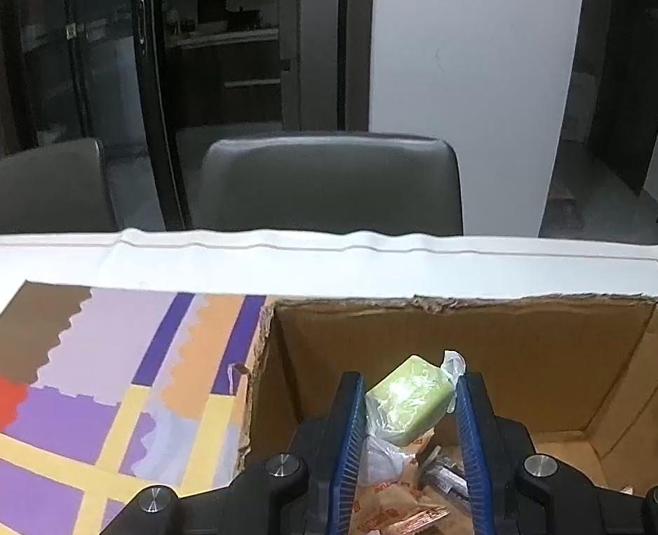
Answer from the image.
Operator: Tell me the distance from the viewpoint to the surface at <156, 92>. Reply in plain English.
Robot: 1.32 meters from the camera.
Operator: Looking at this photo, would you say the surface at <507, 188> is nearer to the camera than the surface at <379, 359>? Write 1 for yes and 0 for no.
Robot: 0
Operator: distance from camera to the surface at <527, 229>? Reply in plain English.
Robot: Estimated at 1.35 meters.
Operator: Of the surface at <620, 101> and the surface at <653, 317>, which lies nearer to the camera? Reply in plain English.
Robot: The closer one is the surface at <653, 317>.
